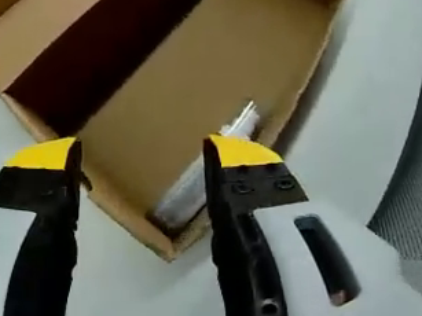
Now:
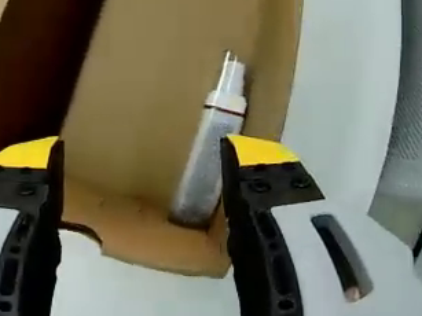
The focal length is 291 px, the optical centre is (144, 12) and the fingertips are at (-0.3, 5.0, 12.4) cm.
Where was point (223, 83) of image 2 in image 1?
[238, 122]
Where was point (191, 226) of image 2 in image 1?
[164, 228]
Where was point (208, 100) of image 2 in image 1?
[221, 131]
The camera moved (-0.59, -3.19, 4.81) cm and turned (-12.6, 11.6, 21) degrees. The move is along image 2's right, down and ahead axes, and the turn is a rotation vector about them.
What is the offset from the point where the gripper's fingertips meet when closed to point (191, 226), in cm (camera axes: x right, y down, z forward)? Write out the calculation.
In image 1: (164, 228)
Lens distortion: too large to triangulate
Depth ≈ 15.1 cm
Right of the camera ≈ 3.1 cm
Down from the camera ≈ 14.0 cm
From the fingertips = (right, down, depth) − fingertips = (3.1, 14.0, 15.1) − (-0.3, 5.0, 12.4) = (3.4, 9.0, 2.7) cm
Between the fingers? no
